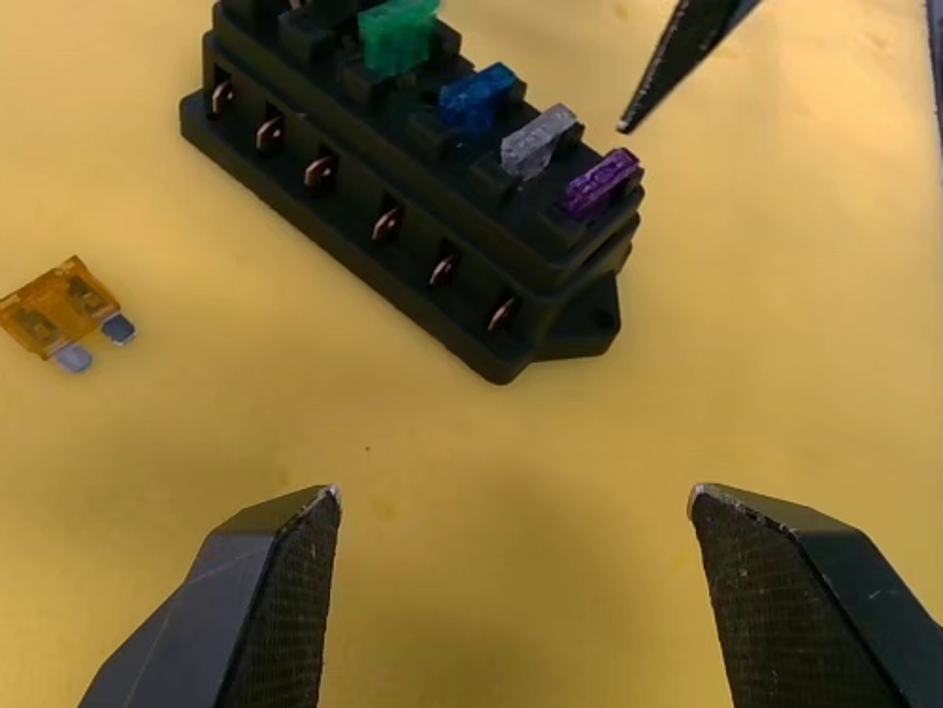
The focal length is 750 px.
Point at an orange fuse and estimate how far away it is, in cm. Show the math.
Location: (61, 312)
Edge pixels: (34, 280), (90, 363)
Size in pixels = sqrt((90 - 34)^2 + (363 - 280)^2) = 100 px
Real size: about 1.9 cm
Distance from the camera = focal length * real size / size in pixels = 750 * 1.9 / 100 = 14.2 cm
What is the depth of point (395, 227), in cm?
15.7
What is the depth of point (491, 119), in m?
0.153
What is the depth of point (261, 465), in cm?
14.1
